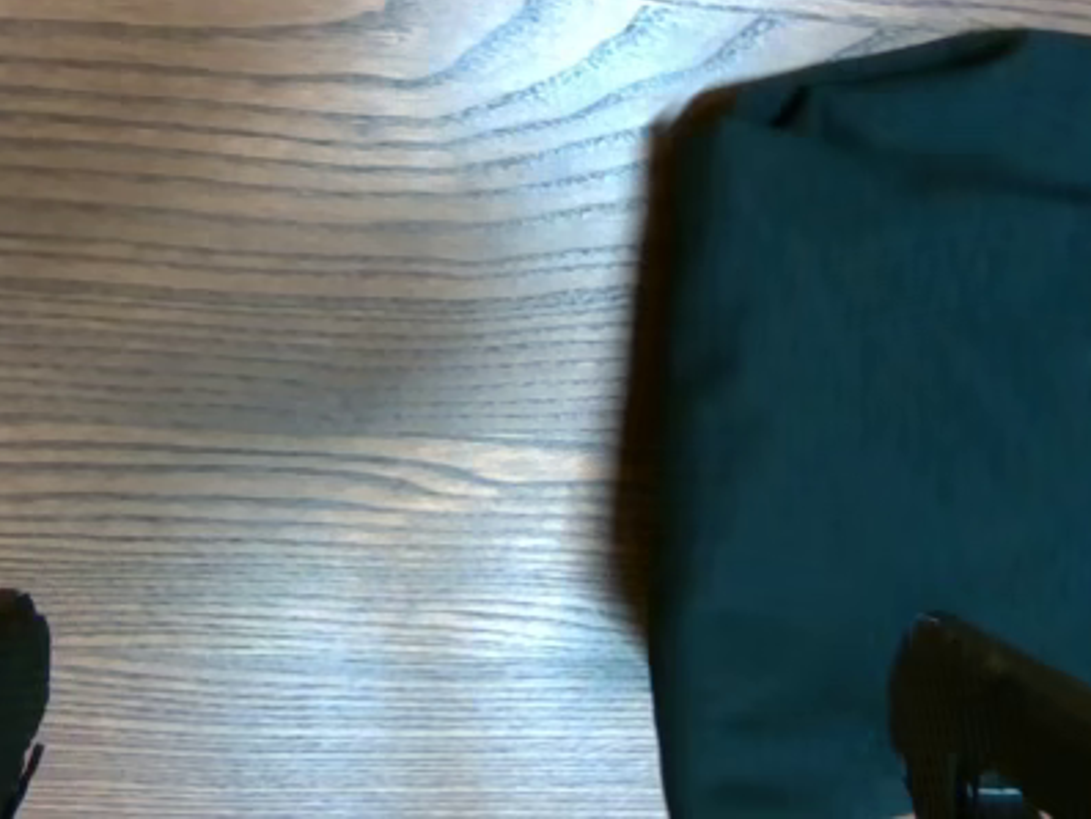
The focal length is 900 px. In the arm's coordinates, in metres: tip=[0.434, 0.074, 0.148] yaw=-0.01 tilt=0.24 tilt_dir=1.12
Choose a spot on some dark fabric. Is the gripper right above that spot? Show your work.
Dark fabric: at (1007, 430)
Where the gripper would land: (413, 316)
Offset right in the picture ≈ 0.156 m
Offset up in the picture ≈ -0.026 m
Picture right, in the arm's axes = (cos(yaw), sin(yaw)) = (cos(-0.01), sin(-0.01)) = (1.000, -0.010)
Picture up, in the arm's axes = (-sin(yaw), cos(yaw)) = (0.010, 1.000)
Move = offset right × picture right + offset up × picture up = 0.156 × (1.000, -0.010) + (-0.026) × (0.010, 1.000) = (0.156, -0.028) m
Goal = tip + move = (0.434, 0.074) + (0.156, -0.028) = (0.590, 0.046) m
Length of the move = √(0.156² + (-0.028)²) = 0.158 m
Lined up (within 0.02 m)? 0.158 ≥ 0.02, so no
